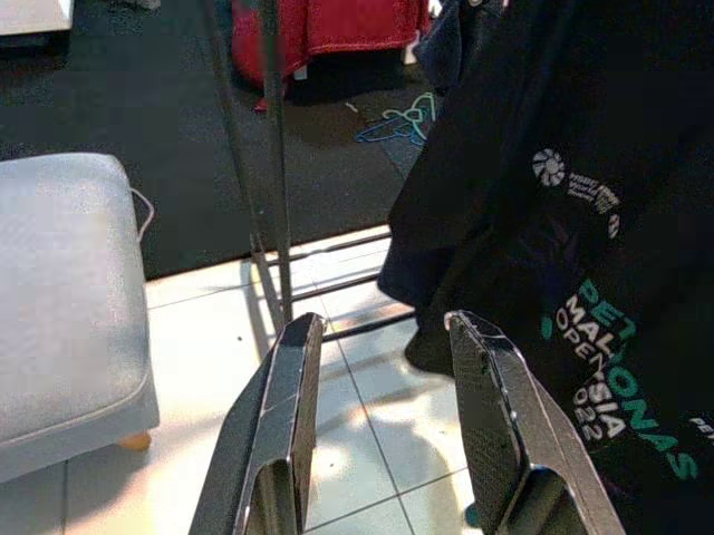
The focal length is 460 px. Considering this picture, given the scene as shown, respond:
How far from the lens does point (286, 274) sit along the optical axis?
657 mm

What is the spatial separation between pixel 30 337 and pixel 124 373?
0.124 metres

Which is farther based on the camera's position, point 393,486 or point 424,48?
point 393,486

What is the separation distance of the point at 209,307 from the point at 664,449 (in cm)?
89.8

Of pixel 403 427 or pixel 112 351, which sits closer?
pixel 112 351

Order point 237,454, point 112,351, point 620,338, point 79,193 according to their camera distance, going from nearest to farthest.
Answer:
point 237,454 → point 620,338 → point 112,351 → point 79,193

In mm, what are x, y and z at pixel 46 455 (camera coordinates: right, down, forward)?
(-404, 249, 585)

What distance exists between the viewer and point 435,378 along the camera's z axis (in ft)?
3.148

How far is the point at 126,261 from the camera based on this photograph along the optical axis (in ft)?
2.272

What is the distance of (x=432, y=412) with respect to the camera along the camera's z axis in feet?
2.984

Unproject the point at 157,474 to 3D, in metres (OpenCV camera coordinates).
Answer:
(-0.355, 0.374, 0.799)

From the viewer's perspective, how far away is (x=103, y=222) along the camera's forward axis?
725 mm

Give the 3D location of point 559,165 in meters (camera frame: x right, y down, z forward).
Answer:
(0.188, -0.092, 0.418)

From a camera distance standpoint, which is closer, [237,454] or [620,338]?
[237,454]

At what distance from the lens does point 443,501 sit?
31.60 inches

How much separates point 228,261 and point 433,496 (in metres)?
0.714

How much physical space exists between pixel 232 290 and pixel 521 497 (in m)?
1.061

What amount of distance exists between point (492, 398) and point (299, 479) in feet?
0.119

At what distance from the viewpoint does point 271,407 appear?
0.075 meters

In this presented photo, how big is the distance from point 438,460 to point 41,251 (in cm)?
75.4

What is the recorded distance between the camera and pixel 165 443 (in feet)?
2.737

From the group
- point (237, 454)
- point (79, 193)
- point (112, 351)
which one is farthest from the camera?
point (79, 193)

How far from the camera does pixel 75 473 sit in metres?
0.792
